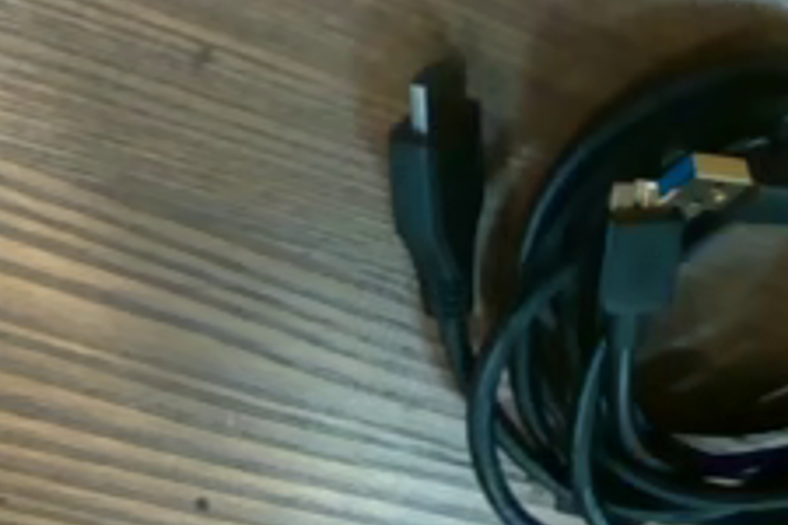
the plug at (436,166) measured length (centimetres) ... 4.8
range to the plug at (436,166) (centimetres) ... 20.2
